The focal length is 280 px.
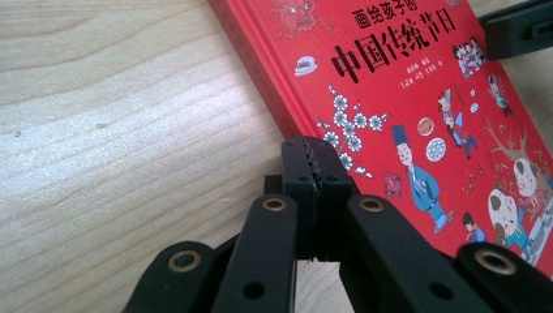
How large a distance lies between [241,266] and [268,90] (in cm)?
7.1

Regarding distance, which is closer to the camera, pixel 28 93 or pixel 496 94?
pixel 28 93

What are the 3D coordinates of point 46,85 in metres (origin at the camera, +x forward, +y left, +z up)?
(0.081, 0.066, 0.021)

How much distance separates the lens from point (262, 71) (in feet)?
0.343

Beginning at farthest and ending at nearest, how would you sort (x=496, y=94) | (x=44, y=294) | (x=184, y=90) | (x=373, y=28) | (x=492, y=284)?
1. (x=496, y=94)
2. (x=373, y=28)
3. (x=184, y=90)
4. (x=44, y=294)
5. (x=492, y=284)

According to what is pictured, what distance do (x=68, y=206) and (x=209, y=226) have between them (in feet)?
0.129

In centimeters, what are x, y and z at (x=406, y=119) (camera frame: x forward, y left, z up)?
(12.2, -5.6, 1.6)

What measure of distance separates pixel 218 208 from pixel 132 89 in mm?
48

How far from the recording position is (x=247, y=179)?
0.102 meters

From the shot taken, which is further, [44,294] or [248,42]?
[248,42]

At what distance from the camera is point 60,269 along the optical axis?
7.3cm

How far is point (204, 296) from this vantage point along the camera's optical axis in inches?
2.06

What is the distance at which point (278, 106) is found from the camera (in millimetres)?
100

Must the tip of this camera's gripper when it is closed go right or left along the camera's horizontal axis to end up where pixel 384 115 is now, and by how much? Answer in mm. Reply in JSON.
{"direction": "right", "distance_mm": 34}

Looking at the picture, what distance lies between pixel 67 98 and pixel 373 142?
0.102 m

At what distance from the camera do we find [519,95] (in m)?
0.212

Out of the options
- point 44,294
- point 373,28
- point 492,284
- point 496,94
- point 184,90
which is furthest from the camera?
point 496,94

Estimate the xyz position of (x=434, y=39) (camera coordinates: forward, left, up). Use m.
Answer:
(0.155, -0.088, 0.065)

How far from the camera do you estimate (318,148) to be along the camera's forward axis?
90 millimetres

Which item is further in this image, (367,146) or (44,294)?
(367,146)

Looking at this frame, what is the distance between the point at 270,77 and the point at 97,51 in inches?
2.21

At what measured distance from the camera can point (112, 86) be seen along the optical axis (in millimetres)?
89

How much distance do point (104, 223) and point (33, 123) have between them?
0.111 ft

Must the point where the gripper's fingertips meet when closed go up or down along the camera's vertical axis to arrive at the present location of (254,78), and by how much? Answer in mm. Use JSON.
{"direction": "up", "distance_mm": 32}

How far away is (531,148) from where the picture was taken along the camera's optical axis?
18.0 centimetres

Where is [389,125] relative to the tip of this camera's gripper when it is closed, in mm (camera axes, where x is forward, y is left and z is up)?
(3, -36, 14)

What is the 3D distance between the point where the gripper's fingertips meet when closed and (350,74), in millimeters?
40
